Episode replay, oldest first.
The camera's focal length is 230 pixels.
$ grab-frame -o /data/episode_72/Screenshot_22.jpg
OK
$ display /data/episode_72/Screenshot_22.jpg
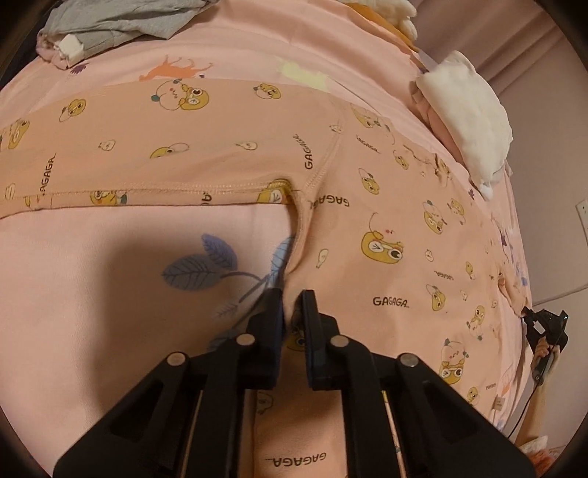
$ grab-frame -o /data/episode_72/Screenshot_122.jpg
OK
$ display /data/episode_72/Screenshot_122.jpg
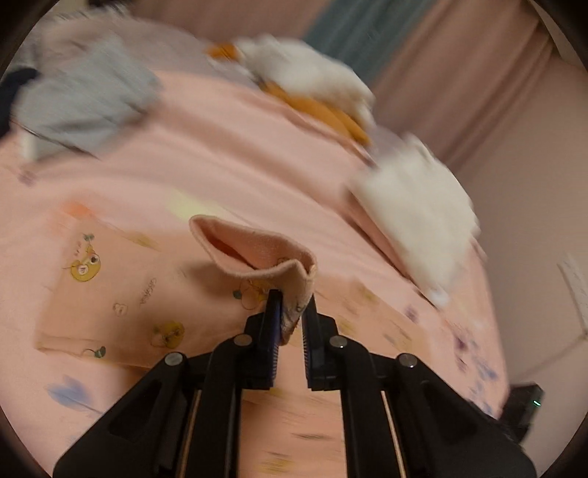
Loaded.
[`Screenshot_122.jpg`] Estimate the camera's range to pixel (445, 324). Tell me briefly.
Around 35.8 cm.
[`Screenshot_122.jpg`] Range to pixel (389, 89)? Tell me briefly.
Around 81.5 cm.
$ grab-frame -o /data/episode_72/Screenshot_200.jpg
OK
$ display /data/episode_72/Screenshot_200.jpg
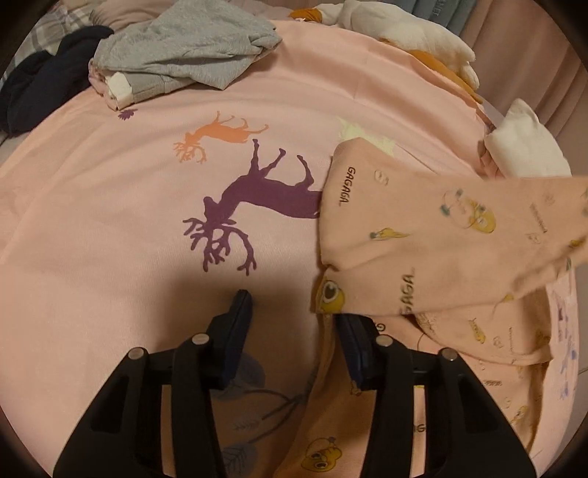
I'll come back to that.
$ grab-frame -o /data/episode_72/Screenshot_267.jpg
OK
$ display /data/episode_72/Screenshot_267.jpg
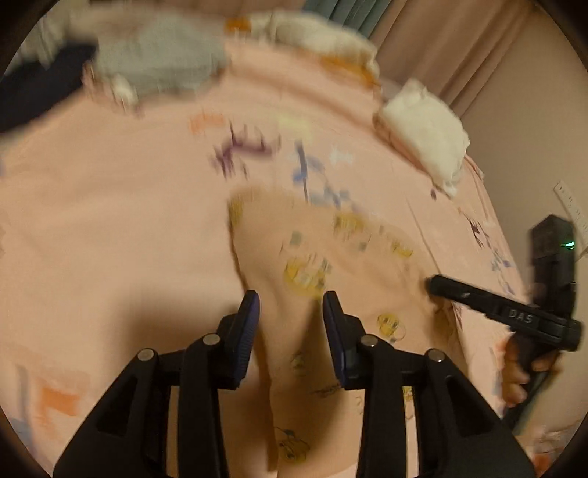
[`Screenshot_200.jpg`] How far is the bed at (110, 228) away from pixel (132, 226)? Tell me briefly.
1.6 cm or so.
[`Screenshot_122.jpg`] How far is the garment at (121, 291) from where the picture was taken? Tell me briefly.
I'd estimate 14.5 cm.
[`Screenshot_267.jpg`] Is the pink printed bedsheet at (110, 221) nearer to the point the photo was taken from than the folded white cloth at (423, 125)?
yes
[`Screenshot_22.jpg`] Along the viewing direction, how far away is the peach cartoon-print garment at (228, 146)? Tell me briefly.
That's 12.7 cm.
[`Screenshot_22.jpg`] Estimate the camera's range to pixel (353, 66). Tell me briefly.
Roughly 27.9 cm.
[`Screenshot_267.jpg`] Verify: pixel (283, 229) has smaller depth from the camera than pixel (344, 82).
yes
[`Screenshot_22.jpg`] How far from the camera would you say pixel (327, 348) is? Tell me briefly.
The depth is 7.2 cm.
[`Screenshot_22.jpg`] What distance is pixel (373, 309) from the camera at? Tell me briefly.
It's roughly 11.8 cm from the lens.
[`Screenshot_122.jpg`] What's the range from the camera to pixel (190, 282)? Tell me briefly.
Depth: 18.7 cm.
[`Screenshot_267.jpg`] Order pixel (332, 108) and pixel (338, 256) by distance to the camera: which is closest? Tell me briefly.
Should be pixel (338, 256).
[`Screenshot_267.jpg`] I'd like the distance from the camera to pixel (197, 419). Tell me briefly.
The depth is 4.2 cm.
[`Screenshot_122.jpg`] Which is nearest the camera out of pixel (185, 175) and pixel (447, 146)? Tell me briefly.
Pixel (185, 175) is the nearer one.
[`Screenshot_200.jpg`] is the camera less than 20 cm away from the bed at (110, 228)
yes
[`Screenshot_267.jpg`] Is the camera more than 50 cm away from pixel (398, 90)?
yes
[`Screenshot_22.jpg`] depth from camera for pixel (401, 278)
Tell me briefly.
About 13.9 cm from the camera.
